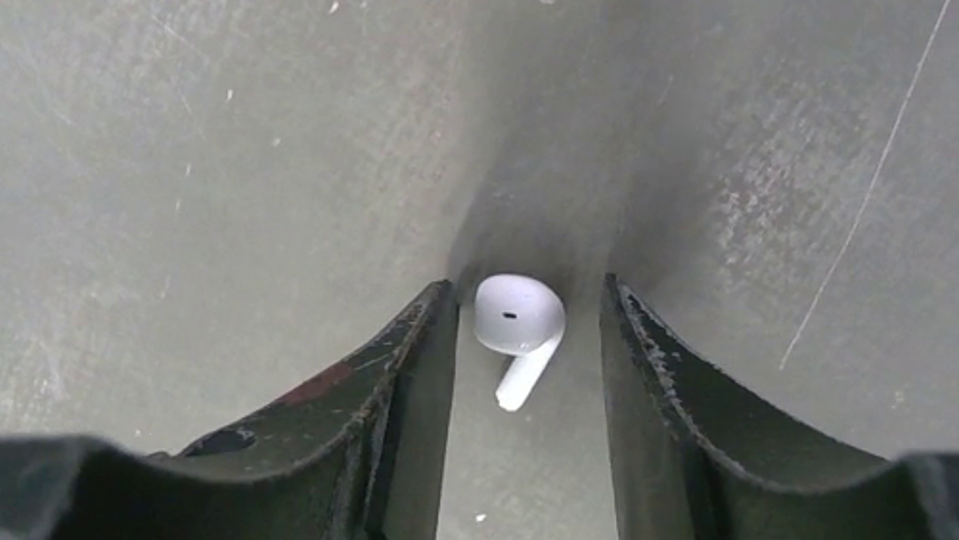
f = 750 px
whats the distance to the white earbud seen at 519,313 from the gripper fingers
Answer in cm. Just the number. 0.4
